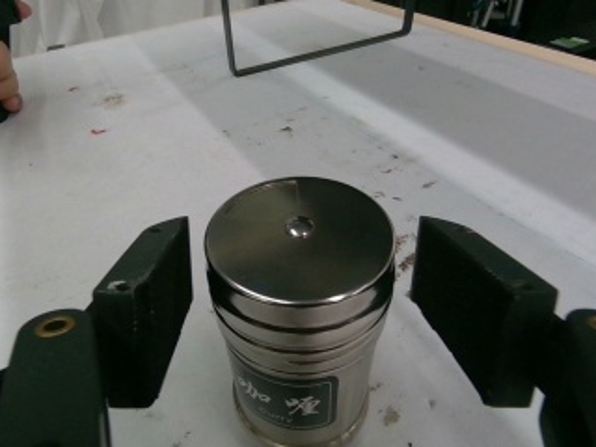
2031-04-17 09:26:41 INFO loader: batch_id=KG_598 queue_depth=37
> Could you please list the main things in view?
Metal shaker, black gripper jaws, table, metal frame, part of a hand
> Please tell me the depth of the canister at 297,280 as seen from the camera.
76 millimeters
> Which is nearer to us in this shot, point 488,298 or point 356,129?
point 488,298
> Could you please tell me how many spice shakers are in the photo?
Just one
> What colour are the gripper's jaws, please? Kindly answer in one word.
Black
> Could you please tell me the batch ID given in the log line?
The batch ID is KG_598.
